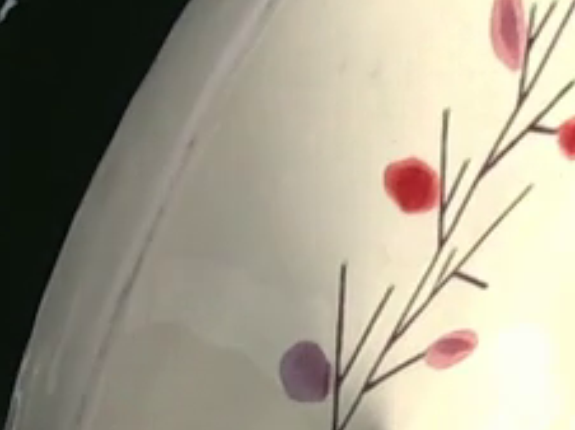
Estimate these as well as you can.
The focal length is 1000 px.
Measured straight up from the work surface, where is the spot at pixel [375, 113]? 1.5 in.
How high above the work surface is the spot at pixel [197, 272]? 1.6 in.
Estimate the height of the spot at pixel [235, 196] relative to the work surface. 1.6 in.
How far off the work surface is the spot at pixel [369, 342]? 1.5 in.
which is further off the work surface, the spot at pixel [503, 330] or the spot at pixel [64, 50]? The spot at pixel [503, 330].
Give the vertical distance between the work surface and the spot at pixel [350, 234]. 1.5 in.
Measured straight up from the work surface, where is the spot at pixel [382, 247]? 1.5 in.
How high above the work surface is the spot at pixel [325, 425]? 1.5 in.
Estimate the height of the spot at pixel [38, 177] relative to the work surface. 0.0 in.
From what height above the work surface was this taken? 5.0 in.
